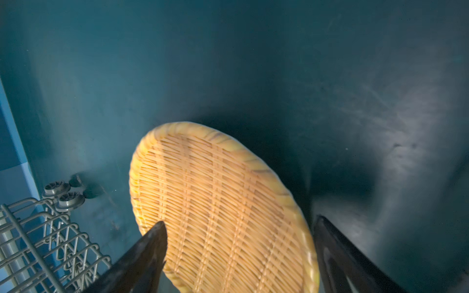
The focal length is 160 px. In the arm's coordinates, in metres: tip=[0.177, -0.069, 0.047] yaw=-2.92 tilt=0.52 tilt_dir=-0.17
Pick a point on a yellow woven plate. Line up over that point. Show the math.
Yellow woven plate: at (241, 247)
Going straight down, the gripper lands at: (248, 203)
Offset right in the image ≈ -0.005 m
Offset up in the image ≈ -0.039 m
Image right, in the arm's axes = (cos(yaw), sin(yaw)) = (cos(-2.92), sin(-2.92)) = (-0.976, -0.220)
Image up, in the arm's axes = (-sin(yaw), cos(yaw)) = (0.220, -0.976)
Move = offset right × image right + offset up × image up = -0.005 × (-0.976, -0.220) + (-0.039) × (0.220, -0.976) = (-0.004, 0.039) m
New position = tip + move = (0.177, -0.069) + (-0.004, 0.039) = (0.173, -0.030) m
Length of the move = √((-0.004)² + 0.039²) = 0.039 m
Lined up already (within 0.02 m)? 0.039 ≥ 0.02, so no
